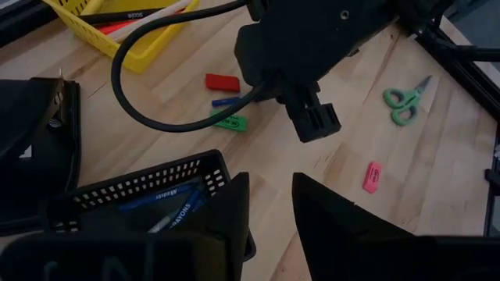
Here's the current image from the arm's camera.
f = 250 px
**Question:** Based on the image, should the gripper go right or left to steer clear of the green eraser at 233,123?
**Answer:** Right.

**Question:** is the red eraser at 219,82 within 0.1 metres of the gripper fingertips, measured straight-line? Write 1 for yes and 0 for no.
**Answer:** 0

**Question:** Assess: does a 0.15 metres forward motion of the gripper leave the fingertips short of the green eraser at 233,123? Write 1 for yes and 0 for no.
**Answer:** 1

